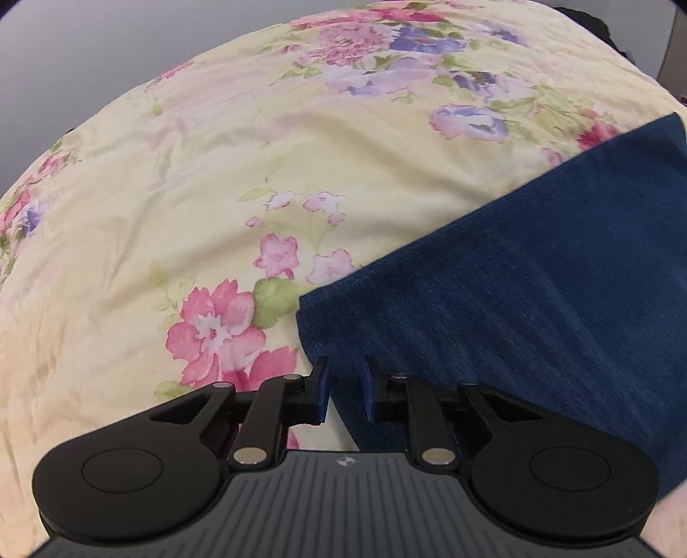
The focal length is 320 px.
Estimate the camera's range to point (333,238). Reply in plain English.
About 21.5 cm.
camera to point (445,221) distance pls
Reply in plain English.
Approximately 21.0 cm.
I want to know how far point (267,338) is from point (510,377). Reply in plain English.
Around 14.4 cm, point to point.
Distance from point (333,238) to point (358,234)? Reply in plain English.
About 1.7 cm.
